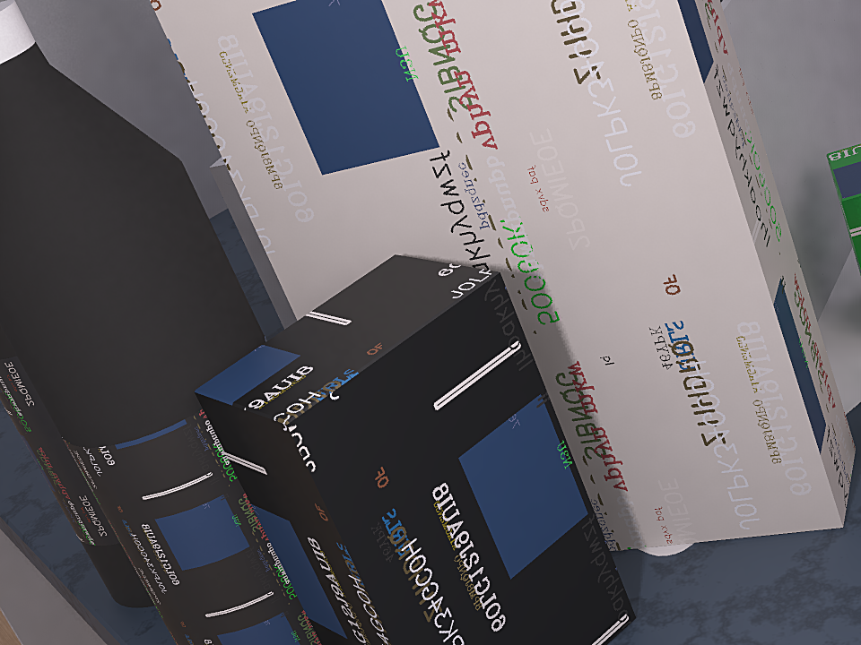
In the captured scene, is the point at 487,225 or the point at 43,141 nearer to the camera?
the point at 43,141

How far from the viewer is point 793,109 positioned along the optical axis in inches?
30.73

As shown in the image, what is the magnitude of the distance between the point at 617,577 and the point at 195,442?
17.6 cm

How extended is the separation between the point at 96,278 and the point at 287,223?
111 millimetres

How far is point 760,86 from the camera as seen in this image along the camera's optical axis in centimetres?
74.5

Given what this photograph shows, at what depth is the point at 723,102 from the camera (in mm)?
570

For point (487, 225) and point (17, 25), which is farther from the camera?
point (487, 225)

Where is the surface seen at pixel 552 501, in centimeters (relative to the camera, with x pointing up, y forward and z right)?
(-6.8, 59.2, 4.7)

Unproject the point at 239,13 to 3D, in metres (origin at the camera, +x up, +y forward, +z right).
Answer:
(0.118, 0.594, -0.073)

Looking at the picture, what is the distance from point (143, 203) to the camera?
55.2 cm

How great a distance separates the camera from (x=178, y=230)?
0.563 m

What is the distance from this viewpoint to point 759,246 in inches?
22.92

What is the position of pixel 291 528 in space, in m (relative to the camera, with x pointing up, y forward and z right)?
(-0.075, 0.569, -0.051)

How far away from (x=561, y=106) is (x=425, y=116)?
0.178 feet

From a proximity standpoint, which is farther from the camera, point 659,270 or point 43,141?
point 659,270

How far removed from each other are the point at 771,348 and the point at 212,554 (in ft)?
0.751

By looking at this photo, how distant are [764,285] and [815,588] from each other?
12.2 centimetres

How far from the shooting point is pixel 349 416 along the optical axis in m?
0.531

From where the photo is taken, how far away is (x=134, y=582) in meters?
0.773

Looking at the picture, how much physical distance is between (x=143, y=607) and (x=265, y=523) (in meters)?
0.219

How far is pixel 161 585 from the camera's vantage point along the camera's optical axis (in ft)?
2.003
